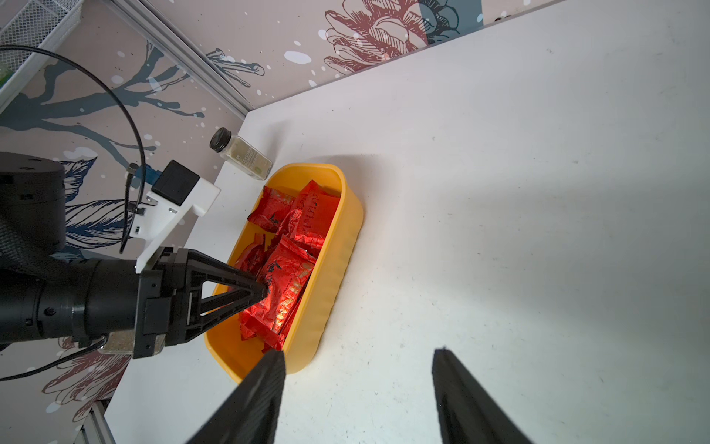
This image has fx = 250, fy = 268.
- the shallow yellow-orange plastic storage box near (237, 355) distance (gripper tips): 267 mm.
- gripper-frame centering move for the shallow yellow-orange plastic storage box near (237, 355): Left 143 mm, down 181 mm.
